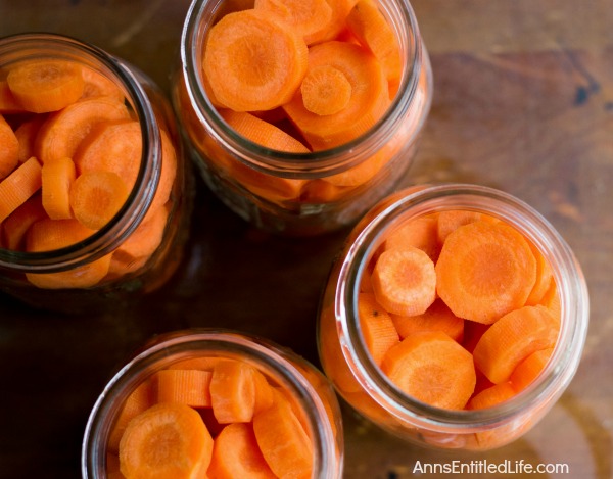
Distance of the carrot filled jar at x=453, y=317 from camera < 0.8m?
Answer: Yes.
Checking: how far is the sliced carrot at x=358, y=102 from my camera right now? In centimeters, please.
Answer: Estimated at 37.2cm.
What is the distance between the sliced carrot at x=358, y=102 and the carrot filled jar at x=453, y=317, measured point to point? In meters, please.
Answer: Straight line: 0.078m.
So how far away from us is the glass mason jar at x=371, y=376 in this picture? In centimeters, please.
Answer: The camera is 35.2cm from the glass mason jar at x=371, y=376.
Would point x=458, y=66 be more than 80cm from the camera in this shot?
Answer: No.
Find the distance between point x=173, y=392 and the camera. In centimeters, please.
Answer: Approximately 36.2cm.
